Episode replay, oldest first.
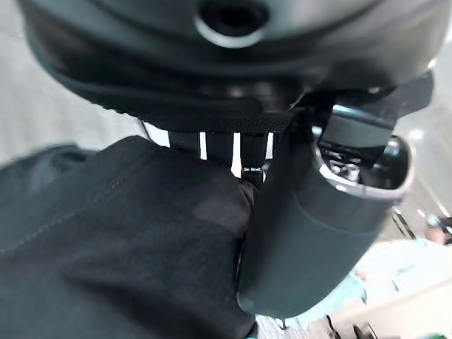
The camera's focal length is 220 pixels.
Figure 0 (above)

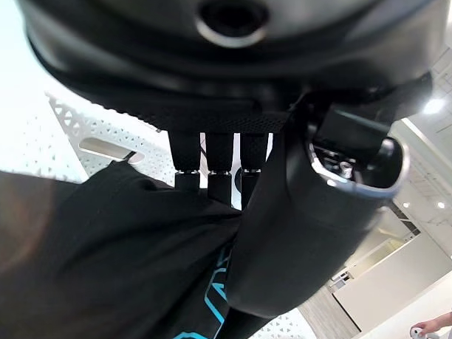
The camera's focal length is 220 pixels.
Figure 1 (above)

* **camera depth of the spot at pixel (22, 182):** 15.2 cm
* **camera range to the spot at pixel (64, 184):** 14.8 cm
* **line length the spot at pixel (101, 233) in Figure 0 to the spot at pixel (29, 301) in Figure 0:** 2.8 cm
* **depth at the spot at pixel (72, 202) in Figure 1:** 13.4 cm
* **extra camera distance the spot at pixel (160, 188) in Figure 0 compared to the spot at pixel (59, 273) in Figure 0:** 2.8 cm
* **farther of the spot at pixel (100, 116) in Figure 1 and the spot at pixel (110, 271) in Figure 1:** the spot at pixel (100, 116) in Figure 1
